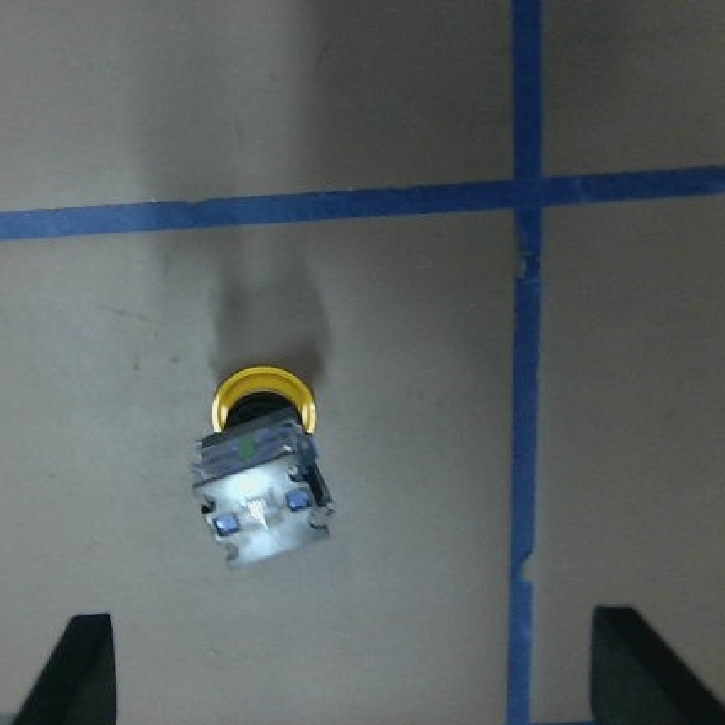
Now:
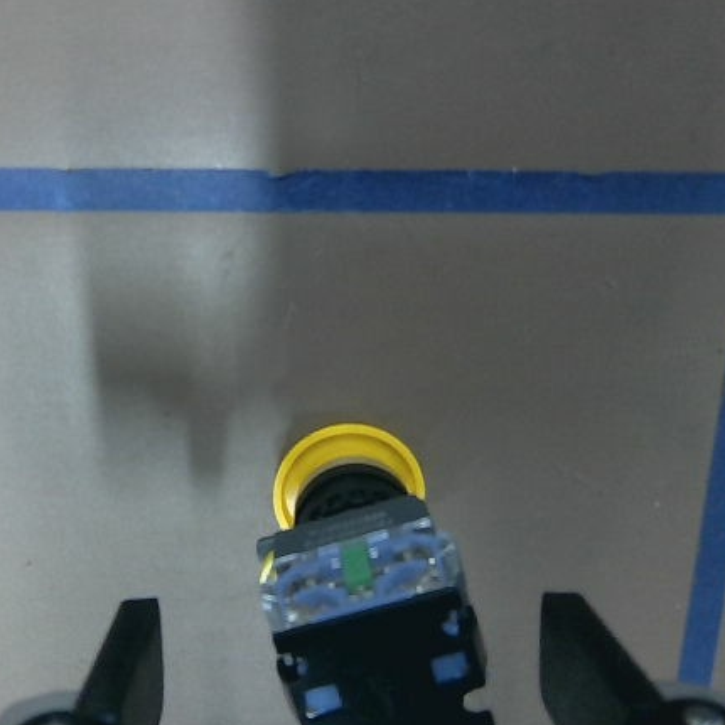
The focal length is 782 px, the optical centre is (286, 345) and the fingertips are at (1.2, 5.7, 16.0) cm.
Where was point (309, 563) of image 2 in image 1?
[221, 449]
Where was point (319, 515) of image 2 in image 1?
[233, 424]
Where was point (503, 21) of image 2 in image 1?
[330, 93]
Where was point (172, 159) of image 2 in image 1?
[122, 198]
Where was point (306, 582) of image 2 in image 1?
[218, 458]
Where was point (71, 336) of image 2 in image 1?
[67, 319]
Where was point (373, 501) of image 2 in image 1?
[267, 413]
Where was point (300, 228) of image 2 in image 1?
[211, 237]
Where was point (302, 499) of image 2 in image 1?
[227, 417]
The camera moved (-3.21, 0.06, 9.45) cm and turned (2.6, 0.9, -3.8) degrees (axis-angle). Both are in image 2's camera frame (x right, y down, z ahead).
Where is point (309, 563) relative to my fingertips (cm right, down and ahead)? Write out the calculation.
In image 1: (221, 449)
Lens distortion: small
With the camera's turn undone = (221, 449) rotated by (-2.6, -0.9, 3.8) degrees = (200, 481)
Disparity in x = 200 - 309 = -109 px
Pixels from centre = 200 - 286 = -86 px
Depth = (focal length · move right - pixels from centre · move ahead) / disparity = (782 · (-3.21) - (-86) · 9.45) / (-109) = (-2510.22 - (-812.7)) / (-109) = -1697.52 / (-109) = 15.6 cm
Right of the camera = (x - centre x) · depth / focal length = (309 - 286) · 15.6 / 782 = 0.5 cm
Down from the camera = (y - centre y) · depth / focal length = (563 - 345) · 15.6 / 782 = 4.3 cm
From the fingertips = (right, down, depth) - fingertips = (0.5, 4.3, 15.6) - (1.2, 5.7, 16.0) = (-0.7, -1.4, -0.4) cm
Would the fingertips close on that exact spot? maybe
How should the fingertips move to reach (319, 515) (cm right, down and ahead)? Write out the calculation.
In image 1: (233, 424)
Lens distortion: small
With the camera's turn undone = (233, 424) rotated by (-2.6, -0.9, 3.8) degrees = (214, 456)
Disparity in x = 214 - 319 = -105 px
Pixels from centre = 214 - 286 = -72 px
Depth = (focal length · move right - pixels from centre · move ahead) / disparity = (782 · (-3.21) - (-72) · 9.45) / (-105) = (-2510.22 - (-680.4)) / (-105) = -1829.82 / (-105) = 17.4 cm
Right of the camera = (x - centre x) · depth / focal length = (319 - 286) · 17.4 / 782 = 0.7 cm
Down from the camera = (y - centre y) · depth / focal length = (515 - 345) · 17.4 / 782 = 3.8 cm
From the fingertips = (right, down, depth) - fingertips = (0.7, 3.8, 17.4) - (1.2, 5.7, 16.0) = (-0.5, -1.9, 1.4) cm
Would the fingertips close on that exact spot? no
